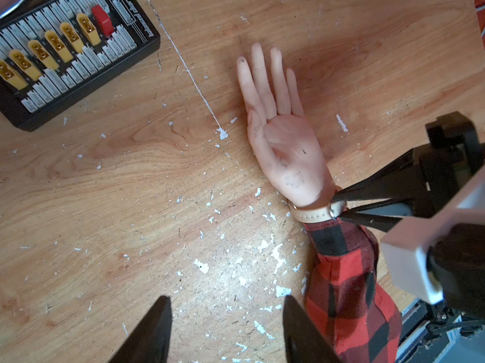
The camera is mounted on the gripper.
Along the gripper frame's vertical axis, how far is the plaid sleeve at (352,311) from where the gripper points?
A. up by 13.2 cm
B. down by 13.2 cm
B
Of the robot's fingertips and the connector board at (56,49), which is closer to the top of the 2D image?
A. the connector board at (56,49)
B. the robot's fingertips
A
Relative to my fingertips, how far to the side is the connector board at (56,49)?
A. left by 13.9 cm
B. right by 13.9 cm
A
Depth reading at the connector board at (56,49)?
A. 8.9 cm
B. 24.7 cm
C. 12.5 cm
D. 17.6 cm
D
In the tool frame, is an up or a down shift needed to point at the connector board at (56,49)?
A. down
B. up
B
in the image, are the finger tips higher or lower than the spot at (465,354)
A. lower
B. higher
B
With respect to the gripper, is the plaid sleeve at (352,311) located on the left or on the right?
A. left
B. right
B
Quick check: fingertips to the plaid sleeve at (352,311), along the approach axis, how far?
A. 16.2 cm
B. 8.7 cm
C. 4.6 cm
B
